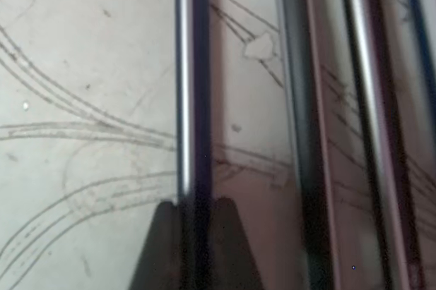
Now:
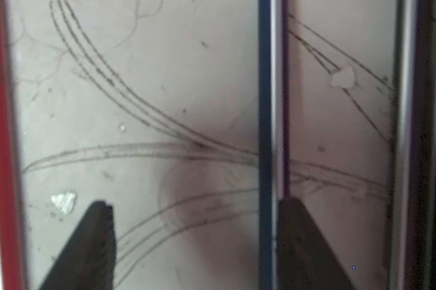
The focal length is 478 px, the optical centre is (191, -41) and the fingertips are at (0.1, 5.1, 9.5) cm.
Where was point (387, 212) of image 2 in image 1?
[310, 201]
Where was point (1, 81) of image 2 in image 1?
out of view
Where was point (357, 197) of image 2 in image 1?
[276, 185]
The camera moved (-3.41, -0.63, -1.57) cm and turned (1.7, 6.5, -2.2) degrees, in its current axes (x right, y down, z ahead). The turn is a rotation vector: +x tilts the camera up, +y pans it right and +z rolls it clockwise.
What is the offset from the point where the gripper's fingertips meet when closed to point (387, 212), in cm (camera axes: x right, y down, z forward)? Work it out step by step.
In image 1: (310, 201)
Lens distortion: small
Without the rotation = (310, 201) rotated by (-1.7, -6.5, 2.2) degrees = (246, 217)
Parallax in x = 246 - 387 = -141 px
Pixels from centre = 246 - 191 = 55 px
Depth = (focal length × move right - pixels from centre × move ahead) / parallax = (478 × (-3.41) - 55 × (-1.57)) / (-141) = (-1629.98 - (-86.35)) / (-141) = -1543.63 / (-141) = 10.9 cm
Right of the camera ≈ 4.5 cm
Down from the camera ≈ 5.4 cm
Offset = (right, down, depth) - fingertips = (4.5, 5.4, 10.9) - (0.1, 5.1, 9.5) = (4.4, 0.3, 1.4) cm
Is that point where the fingertips would close? maybe
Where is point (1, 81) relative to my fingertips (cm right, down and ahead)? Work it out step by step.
In image 1: out of view, so can't triangulate
Estimated depth ≈ 12.0 cm
Right of the camera ≈ -4.8 cm
Down from the camera ≈ 2.9 cm
Offset = (right, down, depth) - fingertips = (-4.8, 2.9, 12.0) - (0.1, 5.1, 9.5) = (-4.9, -2.2, 2.5) cm
Is that point where the fingertips would close? no
